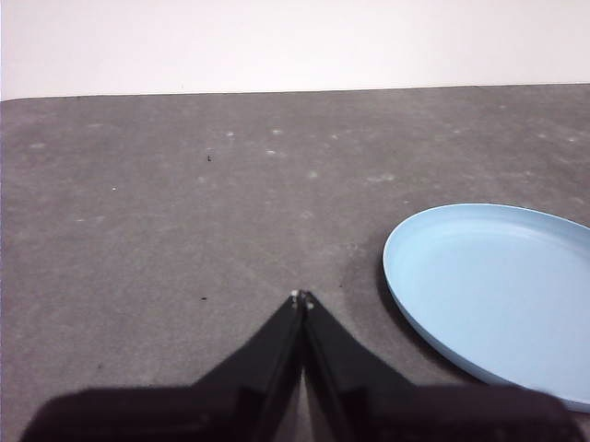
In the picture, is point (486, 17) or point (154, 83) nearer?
point (154, 83)

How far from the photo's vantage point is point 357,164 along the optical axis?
0.508 meters

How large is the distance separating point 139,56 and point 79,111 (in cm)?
13.8

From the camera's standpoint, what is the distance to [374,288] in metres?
0.316

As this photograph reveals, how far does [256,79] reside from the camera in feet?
2.452

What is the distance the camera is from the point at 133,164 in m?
0.487

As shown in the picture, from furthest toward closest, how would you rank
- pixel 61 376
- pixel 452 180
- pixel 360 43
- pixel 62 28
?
pixel 360 43, pixel 62 28, pixel 452 180, pixel 61 376

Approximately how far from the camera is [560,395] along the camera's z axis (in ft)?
0.778

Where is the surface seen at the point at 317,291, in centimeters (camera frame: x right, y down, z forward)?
(1.2, 5.2, 31.0)

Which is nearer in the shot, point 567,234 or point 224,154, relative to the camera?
point 567,234

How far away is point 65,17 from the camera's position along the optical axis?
642 mm

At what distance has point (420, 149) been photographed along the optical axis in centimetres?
55.6

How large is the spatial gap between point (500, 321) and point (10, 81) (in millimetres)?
770

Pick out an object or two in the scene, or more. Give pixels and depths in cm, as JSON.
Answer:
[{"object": "plate", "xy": [498, 290], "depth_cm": 31.3}]

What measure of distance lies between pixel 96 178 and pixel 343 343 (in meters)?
0.433

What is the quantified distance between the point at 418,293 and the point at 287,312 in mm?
217

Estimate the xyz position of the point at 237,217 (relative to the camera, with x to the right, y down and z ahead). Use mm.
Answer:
(-61, -4, 394)

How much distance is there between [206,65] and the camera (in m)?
0.719
